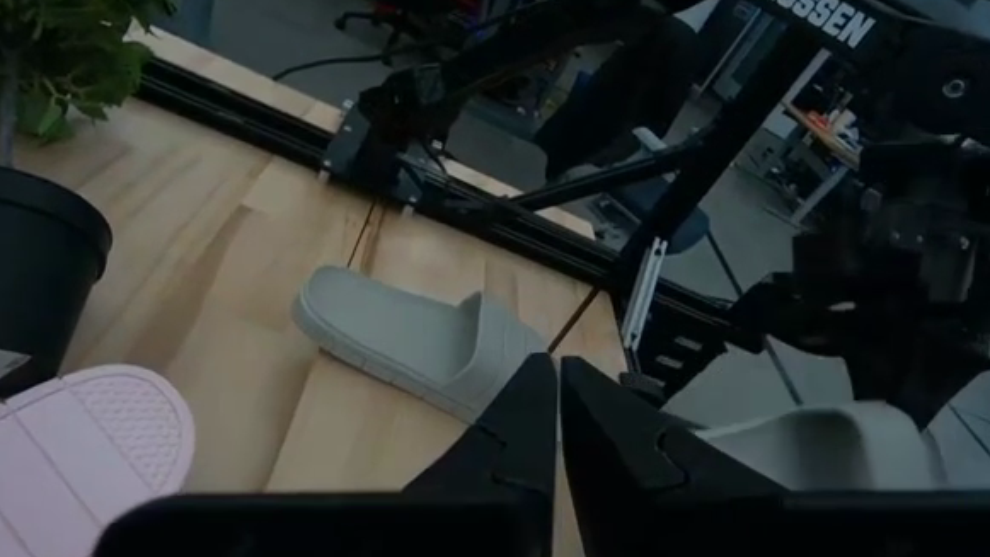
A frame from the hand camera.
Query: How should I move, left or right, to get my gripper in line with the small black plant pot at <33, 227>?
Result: Left
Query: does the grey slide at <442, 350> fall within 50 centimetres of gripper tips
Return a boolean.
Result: True
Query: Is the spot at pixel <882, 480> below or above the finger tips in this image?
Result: Below
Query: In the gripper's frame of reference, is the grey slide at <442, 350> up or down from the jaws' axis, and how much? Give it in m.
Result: 0.138 metres down
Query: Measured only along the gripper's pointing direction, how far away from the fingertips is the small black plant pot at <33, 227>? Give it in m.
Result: 0.213 metres
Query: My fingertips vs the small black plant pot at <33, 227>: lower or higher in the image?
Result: Lower
